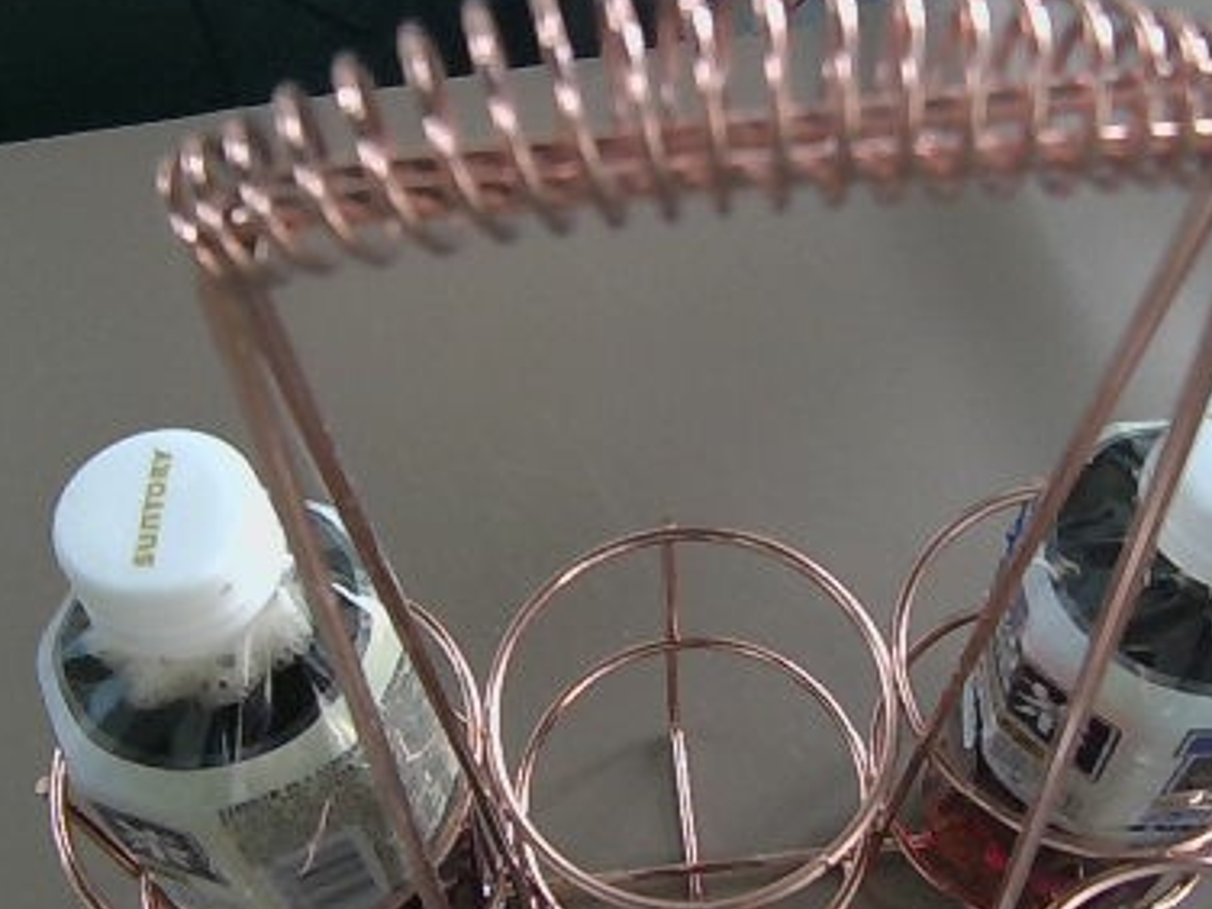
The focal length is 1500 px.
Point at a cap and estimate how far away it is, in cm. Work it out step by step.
Position in the image: (172, 552)
Endpoints: (119, 442), (221, 646)
Span in pixels = √((221 − 119)² + (646 − 442)²) = 228 px
Physical span ≈ 3.4 cm
Distance from the camera = focal length × physical span / span in pixels = 1500 × 3.4 / 228 = 22.4 cm
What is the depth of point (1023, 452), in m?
0.484
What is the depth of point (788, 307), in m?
0.516
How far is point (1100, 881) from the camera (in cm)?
29.4
